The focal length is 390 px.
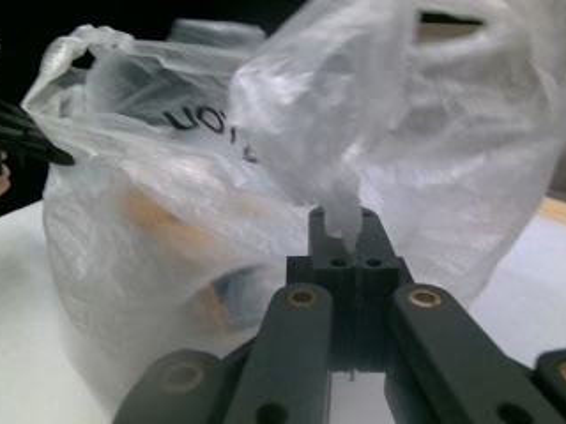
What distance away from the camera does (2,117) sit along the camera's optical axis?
1.254ft

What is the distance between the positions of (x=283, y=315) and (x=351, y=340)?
0.94 inches

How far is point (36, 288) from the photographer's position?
0.43 m

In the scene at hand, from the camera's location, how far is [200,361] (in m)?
0.06

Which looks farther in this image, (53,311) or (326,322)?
(53,311)

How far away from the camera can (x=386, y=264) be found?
81mm

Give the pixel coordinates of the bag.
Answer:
[177,193]

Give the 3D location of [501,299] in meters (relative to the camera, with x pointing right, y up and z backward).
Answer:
(0.185, -0.074, -0.313)

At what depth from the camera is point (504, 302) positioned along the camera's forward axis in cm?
30.9

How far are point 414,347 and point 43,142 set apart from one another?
41.7 centimetres

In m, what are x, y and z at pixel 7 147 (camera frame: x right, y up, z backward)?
(-0.257, 0.060, -0.373)

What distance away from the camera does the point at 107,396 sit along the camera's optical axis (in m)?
0.30

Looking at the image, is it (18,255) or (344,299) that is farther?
(18,255)

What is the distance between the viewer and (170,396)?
0.05 metres

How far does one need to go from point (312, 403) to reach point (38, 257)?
1.707 ft

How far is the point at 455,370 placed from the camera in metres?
0.05

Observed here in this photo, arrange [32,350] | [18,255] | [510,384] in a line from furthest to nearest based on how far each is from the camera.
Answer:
[18,255], [32,350], [510,384]
